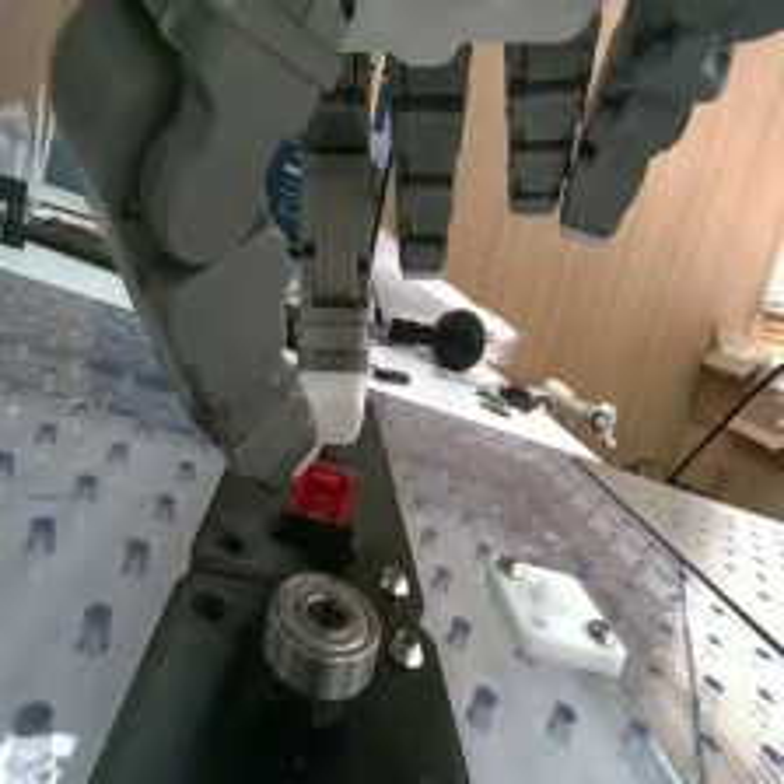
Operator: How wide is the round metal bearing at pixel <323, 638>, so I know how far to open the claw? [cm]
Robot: 2.2 cm
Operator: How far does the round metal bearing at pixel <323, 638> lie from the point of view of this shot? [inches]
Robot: 3.7 in
